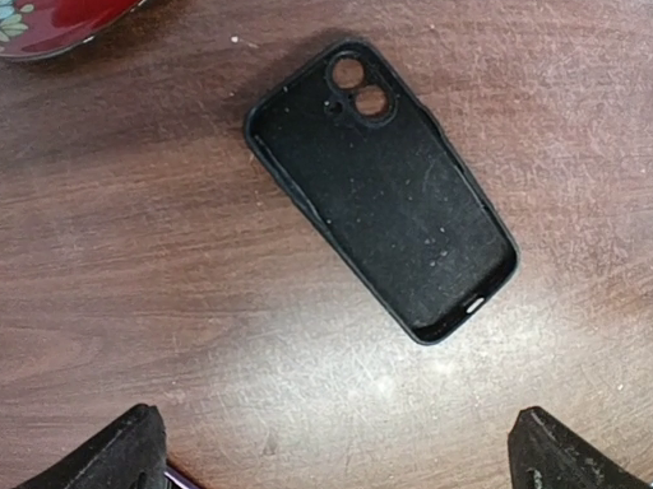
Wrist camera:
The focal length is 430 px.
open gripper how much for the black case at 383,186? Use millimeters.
78 mm or so.

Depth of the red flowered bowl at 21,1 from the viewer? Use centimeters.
Maybe 16.0 cm.

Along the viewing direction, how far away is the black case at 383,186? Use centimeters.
The black case at 383,186 sits about 20.9 cm away.

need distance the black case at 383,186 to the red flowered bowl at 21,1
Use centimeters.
Around 21.3 cm.

